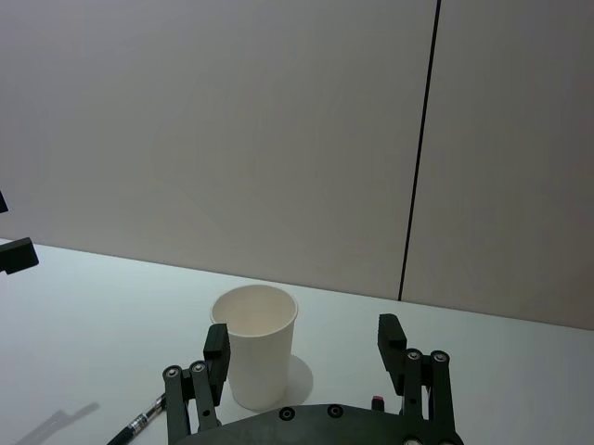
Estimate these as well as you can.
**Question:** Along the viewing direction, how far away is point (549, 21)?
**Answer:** ~37.7 cm

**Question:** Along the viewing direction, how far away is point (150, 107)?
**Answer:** ~55.8 cm

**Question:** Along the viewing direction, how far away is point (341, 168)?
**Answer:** ~52.0 cm

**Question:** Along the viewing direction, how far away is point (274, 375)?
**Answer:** ~36.6 cm

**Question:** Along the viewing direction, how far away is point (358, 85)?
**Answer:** ~46.7 cm

